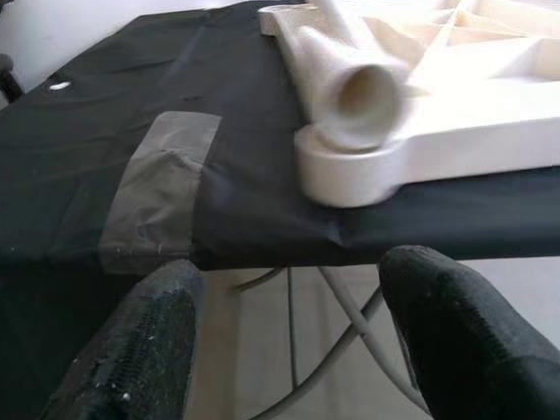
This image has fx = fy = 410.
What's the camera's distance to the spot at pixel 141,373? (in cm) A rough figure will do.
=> 6
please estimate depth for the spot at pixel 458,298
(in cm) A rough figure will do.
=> 7
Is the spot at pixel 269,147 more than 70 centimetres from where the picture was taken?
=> No
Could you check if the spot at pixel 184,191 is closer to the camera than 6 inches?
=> No
